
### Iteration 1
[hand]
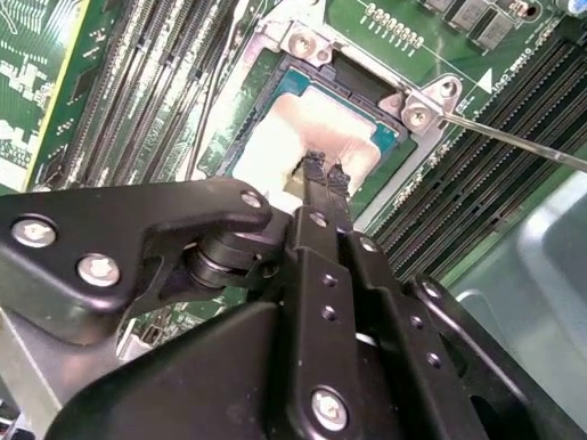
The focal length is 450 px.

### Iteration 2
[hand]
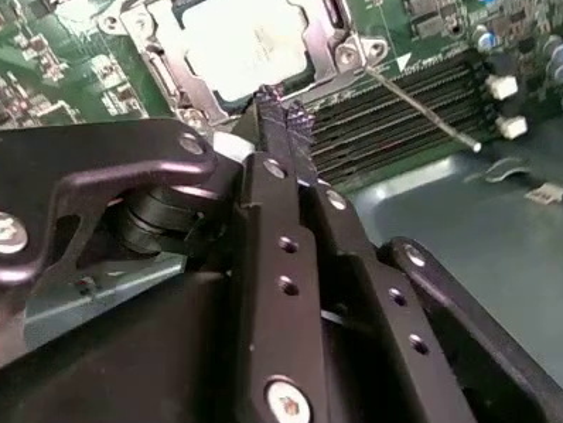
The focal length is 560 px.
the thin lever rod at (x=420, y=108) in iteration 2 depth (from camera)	24.7 centimetres
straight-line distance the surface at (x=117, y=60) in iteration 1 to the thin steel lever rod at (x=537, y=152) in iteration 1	12.9 centimetres
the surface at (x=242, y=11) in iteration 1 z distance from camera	14.0 centimetres
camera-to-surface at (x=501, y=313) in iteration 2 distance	19.6 centimetres
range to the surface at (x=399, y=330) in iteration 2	8.8 centimetres
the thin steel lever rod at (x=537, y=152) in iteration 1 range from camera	11.5 centimetres
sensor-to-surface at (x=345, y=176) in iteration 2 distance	26.4 centimetres
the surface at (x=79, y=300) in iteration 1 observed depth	6.3 centimetres
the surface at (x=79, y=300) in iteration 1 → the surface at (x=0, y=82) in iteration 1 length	13.0 centimetres
